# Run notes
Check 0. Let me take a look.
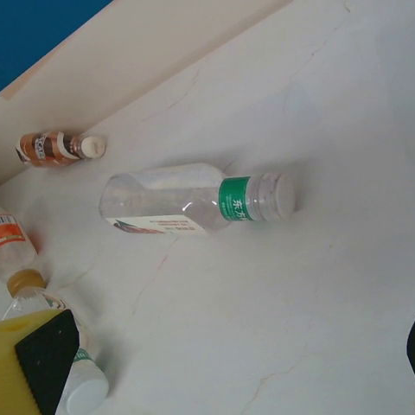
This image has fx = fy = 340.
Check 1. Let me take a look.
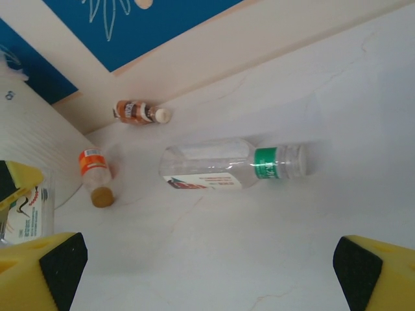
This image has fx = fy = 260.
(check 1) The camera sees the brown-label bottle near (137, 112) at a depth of 59.5 cm.
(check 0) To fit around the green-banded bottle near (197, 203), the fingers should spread 7.0 cm.
